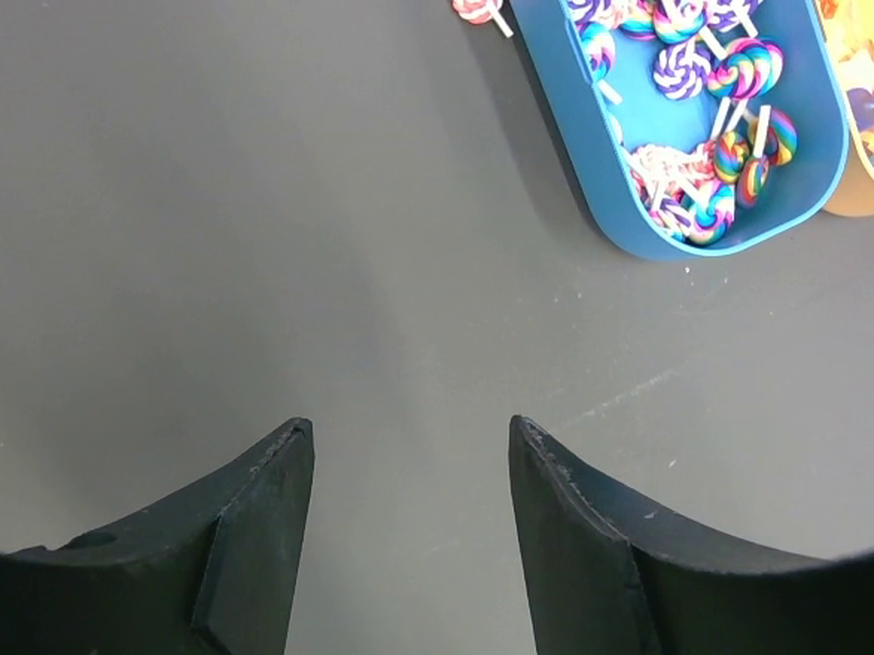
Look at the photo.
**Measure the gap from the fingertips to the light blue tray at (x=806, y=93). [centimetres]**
23.3

